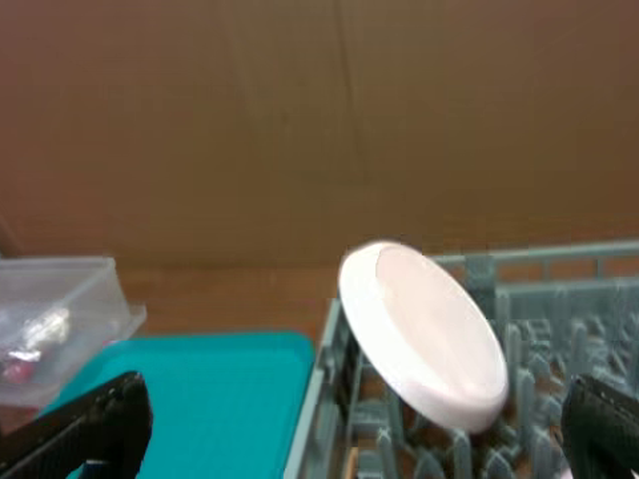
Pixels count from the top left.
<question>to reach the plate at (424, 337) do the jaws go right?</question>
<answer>Yes</answer>
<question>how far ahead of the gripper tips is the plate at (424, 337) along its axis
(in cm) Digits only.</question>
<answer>20.1</answer>
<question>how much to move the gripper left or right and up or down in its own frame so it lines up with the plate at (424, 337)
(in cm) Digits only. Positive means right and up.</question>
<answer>[5.2, -13.7]</answer>
